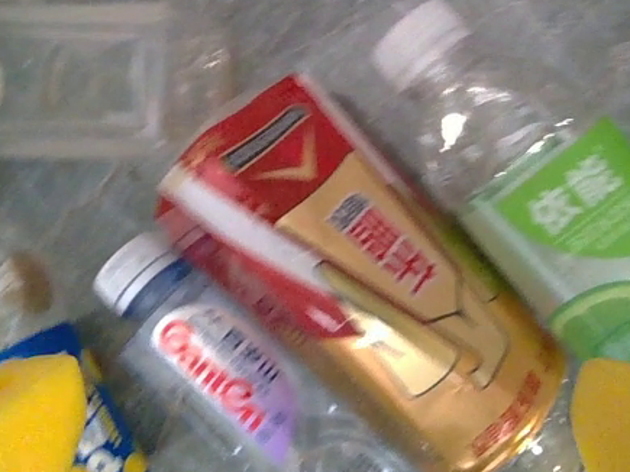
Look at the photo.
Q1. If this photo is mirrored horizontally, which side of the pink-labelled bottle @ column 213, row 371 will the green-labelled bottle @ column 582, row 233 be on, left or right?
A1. left

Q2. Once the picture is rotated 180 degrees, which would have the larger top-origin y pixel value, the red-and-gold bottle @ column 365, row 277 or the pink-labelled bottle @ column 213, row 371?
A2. the red-and-gold bottle

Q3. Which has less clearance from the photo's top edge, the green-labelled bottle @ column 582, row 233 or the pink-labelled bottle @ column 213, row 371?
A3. the green-labelled bottle

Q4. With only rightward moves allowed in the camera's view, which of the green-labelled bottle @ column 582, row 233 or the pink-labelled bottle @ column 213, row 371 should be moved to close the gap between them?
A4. the pink-labelled bottle

